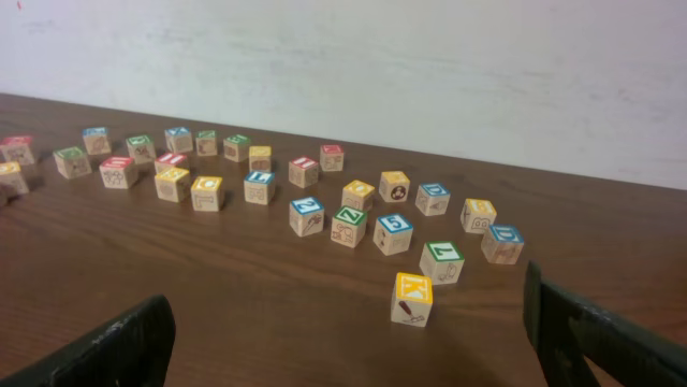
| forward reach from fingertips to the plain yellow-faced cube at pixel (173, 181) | 12.0 inches |
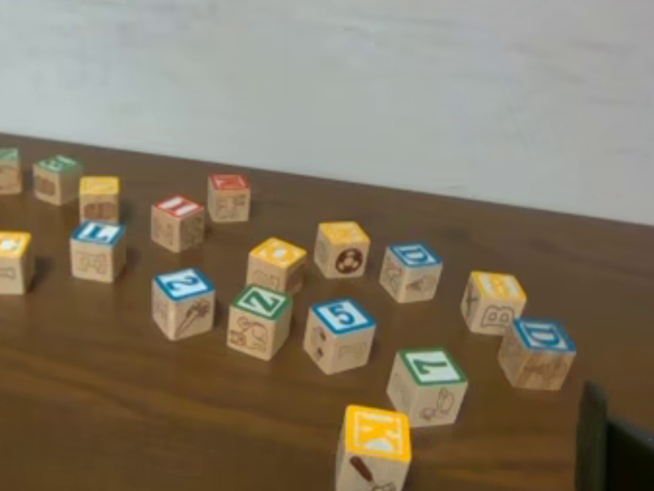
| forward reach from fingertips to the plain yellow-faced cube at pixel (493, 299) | 11.4 inches |
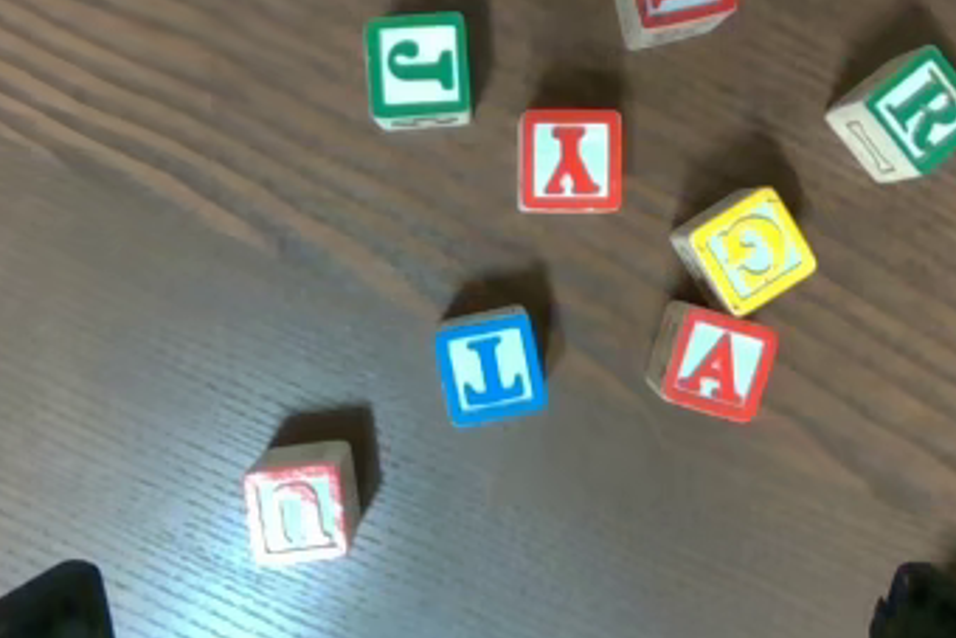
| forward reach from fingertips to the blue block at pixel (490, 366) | 6.7 inches |
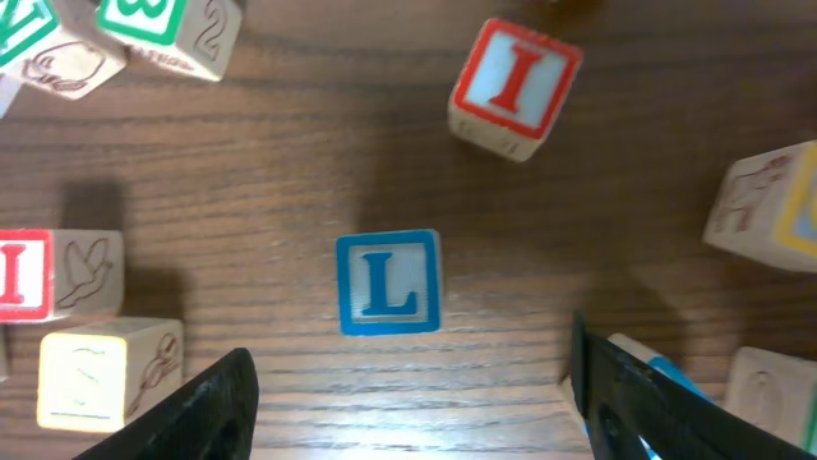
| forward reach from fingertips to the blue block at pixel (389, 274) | 1.3 inches |
